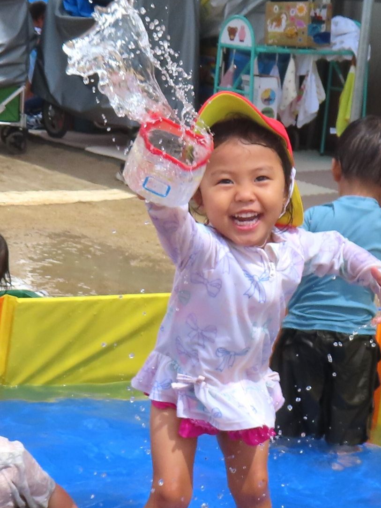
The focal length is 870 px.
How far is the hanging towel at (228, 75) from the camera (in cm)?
688.7
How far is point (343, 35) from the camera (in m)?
6.91
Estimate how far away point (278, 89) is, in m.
6.80
